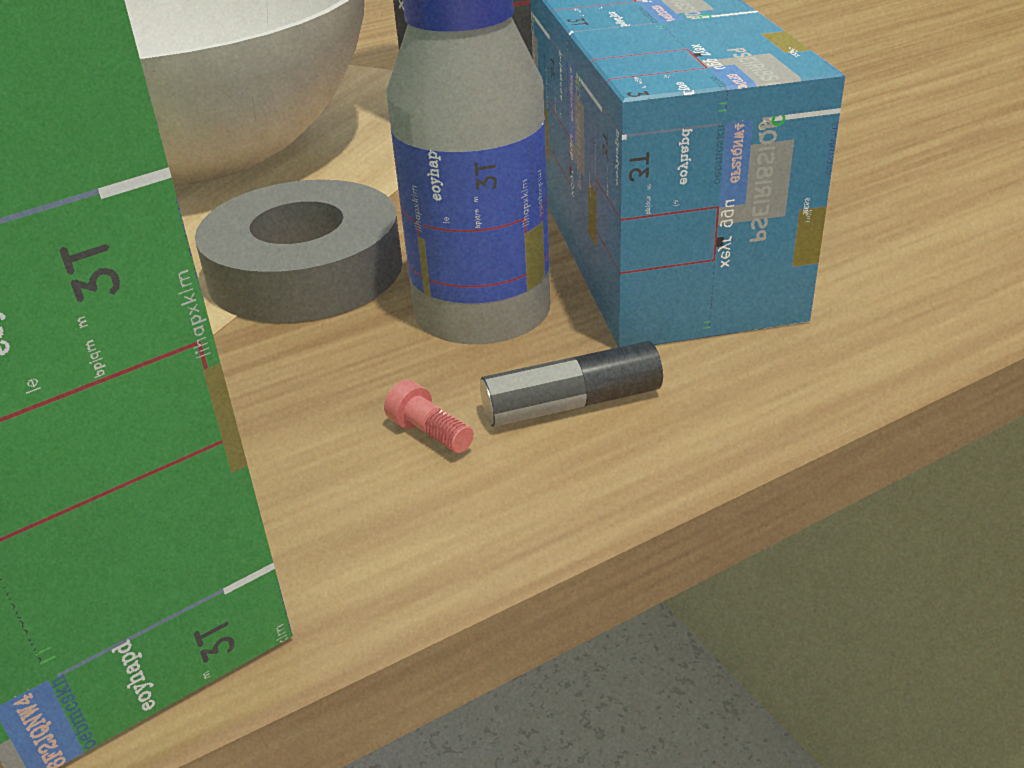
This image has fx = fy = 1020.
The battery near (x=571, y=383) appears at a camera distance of 279 mm.
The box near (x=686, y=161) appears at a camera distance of 278 mm.
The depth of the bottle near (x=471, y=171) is 283 mm.
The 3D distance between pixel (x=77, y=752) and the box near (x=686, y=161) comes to 204 mm.
